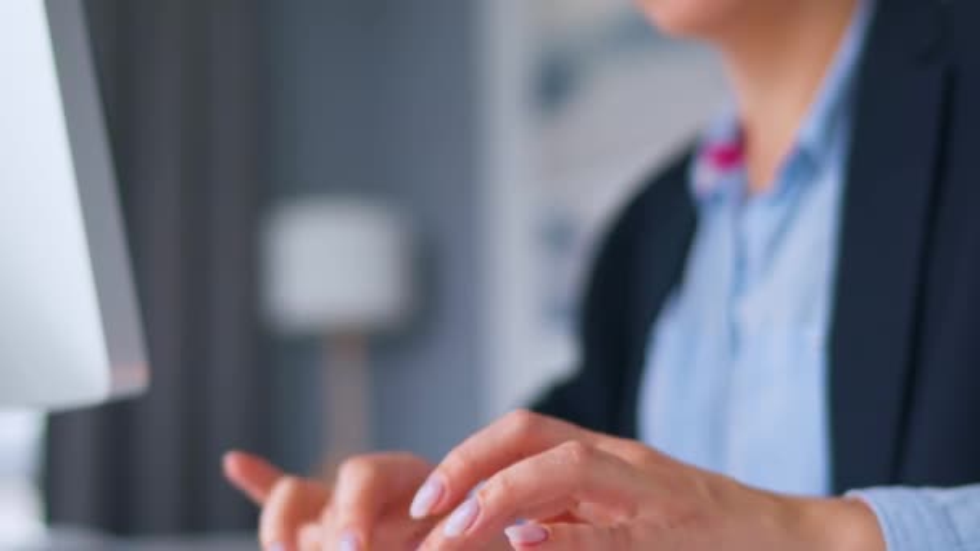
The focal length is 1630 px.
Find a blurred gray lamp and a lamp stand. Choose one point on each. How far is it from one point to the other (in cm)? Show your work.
Blurred gray lamp: at (339, 294), depth ≈ 262.3 cm
Lamp stand: at (347, 397), depth ≈ 284.5 cm
Gap in the image plane ≈ 18.3 cm
Depth gap = 284.5 - 262.3 = 22.2 cm
Straight-line distance = sqrt(gap in the image plane^2 + depth gap^2) = sqrt(18.3^2 + 22.2^2) = 28.8 cm
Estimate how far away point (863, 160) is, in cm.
127.1
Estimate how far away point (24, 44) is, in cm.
101.9
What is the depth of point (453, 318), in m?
2.865
